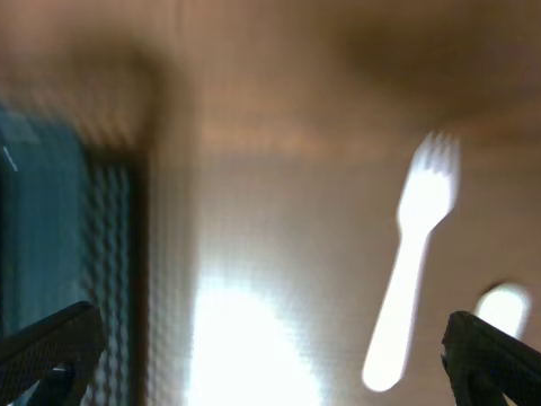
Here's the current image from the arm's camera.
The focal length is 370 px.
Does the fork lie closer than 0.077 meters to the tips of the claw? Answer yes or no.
No.
